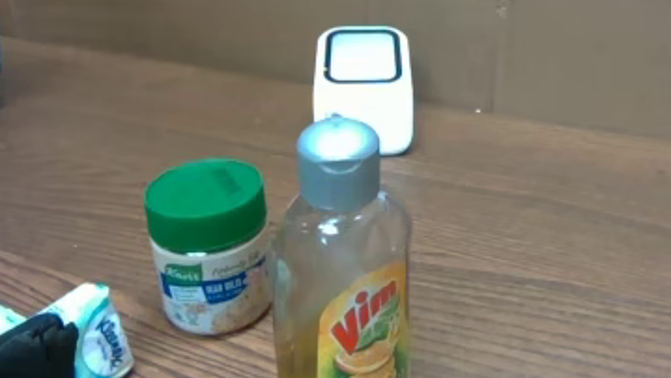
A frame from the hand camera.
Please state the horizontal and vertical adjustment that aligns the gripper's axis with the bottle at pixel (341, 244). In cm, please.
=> left 2.3 centimetres, down 6.4 centimetres
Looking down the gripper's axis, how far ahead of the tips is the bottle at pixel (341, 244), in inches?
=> 4.6 inches
